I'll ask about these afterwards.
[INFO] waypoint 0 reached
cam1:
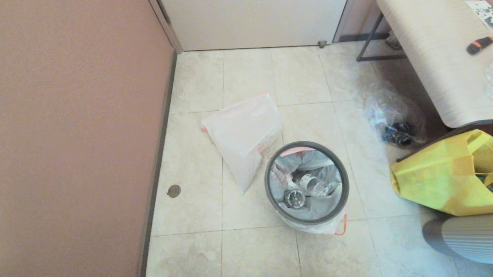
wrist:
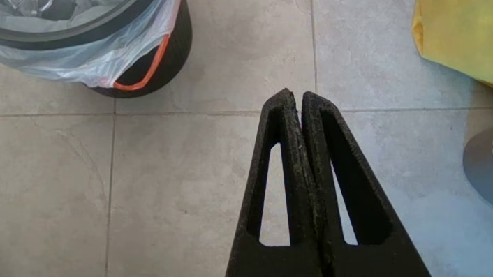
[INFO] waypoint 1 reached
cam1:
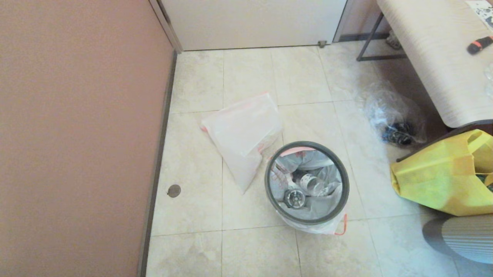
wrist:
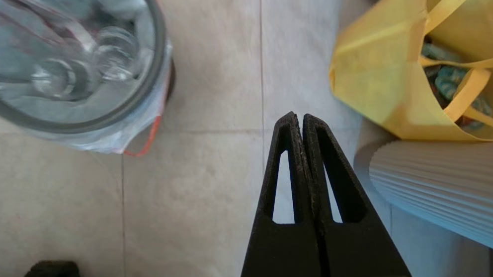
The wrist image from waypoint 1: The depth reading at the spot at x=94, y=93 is 0.493 m.
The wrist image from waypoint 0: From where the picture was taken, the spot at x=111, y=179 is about 0.661 m away.
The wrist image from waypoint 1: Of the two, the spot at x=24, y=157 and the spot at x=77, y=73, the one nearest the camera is the spot at x=77, y=73.
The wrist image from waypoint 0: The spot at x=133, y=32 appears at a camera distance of 0.443 m.
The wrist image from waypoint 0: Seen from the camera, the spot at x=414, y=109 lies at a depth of 0.661 m.
